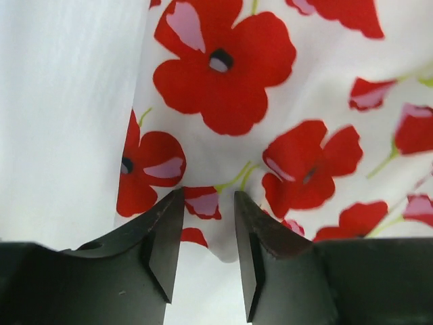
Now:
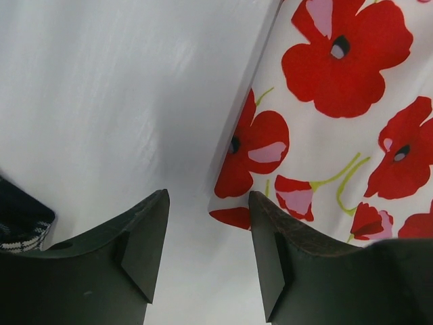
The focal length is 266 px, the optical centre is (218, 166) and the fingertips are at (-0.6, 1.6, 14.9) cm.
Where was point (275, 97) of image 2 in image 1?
[156, 116]
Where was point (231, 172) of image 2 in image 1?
[131, 191]
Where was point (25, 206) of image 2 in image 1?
out of view
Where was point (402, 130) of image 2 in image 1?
[299, 153]
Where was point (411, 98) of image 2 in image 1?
[294, 119]
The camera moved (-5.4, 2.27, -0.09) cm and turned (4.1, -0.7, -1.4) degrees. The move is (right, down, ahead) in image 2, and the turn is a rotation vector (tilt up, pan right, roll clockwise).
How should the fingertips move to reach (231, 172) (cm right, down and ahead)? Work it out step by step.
Same point in image 1: (131, 191)
Lens distortion: small
With the camera's turn undone = (131, 191) rotated by (-4.1, 0.7, 1.4) degrees = (133, 208)
Shift in x = 133 - 231 = -98 px
Pixels from centre = 133 - 218 = -85 px
Depth = (focal length * move right - pixels from centre * move ahead) / shift = (266 * (-5.4) - (-85) * (-0.09)) / (-98) = (-1436.4 - 7.65) / (-98) = -1444.05 / (-98) = 14.7 cm
Right of the camera = (x - centre x) * depth / focal length = (231 - 218) * 14.7 / 266 = 0.7 cm
Down from the camera = (y - centre y) * depth / focal length = (172 - 166) * 14.7 / 266 = 0.3 cm
From the fingertips = (right, down, depth) - fingertips = (0.7, 0.3, 14.7) - (-0.6, 1.6, 14.9) = (1.3, -1.3, -0.2) cm
Between the fingers? maybe
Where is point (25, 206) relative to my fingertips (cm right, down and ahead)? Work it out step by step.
Same point in image 1: out of view, so can't triangulate
Depth by eye: about 16.2 cm
Right of the camera: about -12.0 cm
Down from the camera: about 2.5 cm
From the fingertips = (right, down, depth) - fingertips = (-12.0, 2.5, 16.2) - (-0.6, 1.6, 14.9) = (-11.4, 0.9, 1.3) cm
Between the fingers? no
